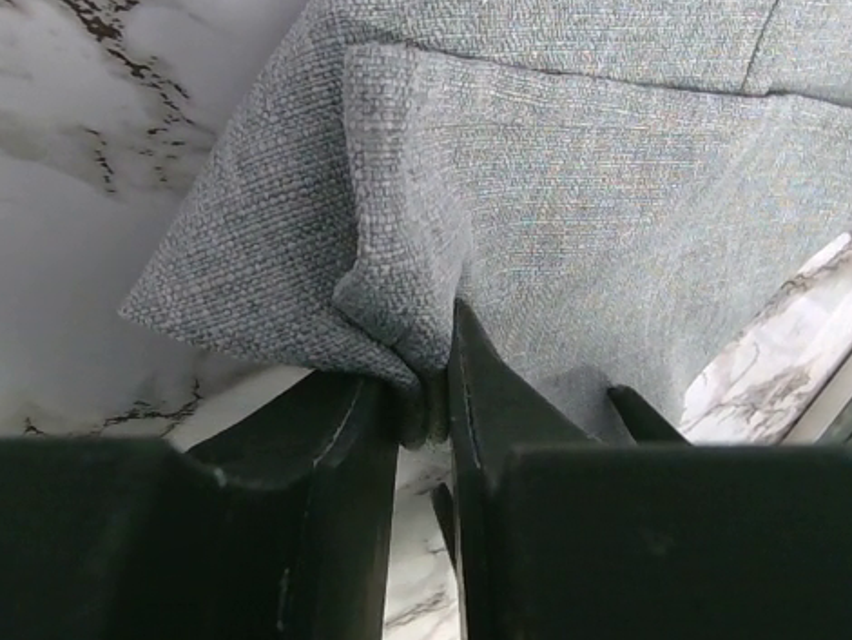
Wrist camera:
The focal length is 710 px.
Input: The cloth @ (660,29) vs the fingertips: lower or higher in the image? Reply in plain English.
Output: In the image, the cloth @ (660,29) appears higher than the fingertips.
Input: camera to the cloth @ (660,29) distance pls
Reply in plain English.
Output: Approximately 160 mm.
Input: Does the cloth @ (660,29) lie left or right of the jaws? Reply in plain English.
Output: I'm going with right.
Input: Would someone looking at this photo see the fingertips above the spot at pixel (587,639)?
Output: Yes.
